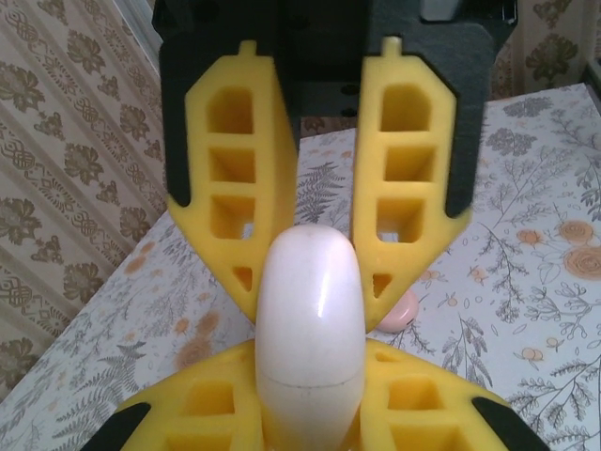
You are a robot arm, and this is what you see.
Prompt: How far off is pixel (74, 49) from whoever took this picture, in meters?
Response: roughly 0.610 meters

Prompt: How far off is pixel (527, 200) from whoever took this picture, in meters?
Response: roughly 0.395 meters

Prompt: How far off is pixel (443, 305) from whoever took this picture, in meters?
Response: roughly 0.338 meters

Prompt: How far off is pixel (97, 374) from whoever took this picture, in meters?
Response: roughly 0.443 meters

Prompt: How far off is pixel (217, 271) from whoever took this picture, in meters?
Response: roughly 0.087 meters

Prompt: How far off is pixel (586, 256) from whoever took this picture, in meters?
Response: roughly 0.321 meters

